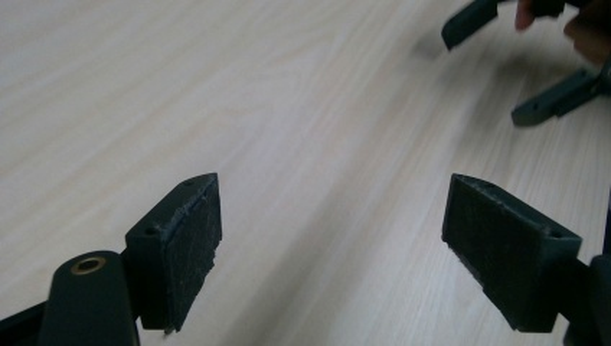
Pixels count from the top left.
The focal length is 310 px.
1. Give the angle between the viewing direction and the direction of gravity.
30°
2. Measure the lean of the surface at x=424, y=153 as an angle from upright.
90°
